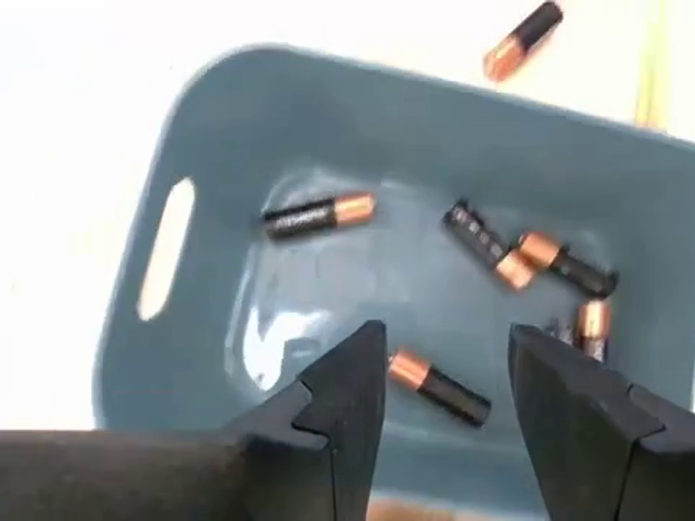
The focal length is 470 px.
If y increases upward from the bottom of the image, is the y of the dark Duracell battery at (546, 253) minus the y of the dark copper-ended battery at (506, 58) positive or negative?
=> Negative
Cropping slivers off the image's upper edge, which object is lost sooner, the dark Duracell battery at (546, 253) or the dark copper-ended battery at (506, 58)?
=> The dark copper-ended battery
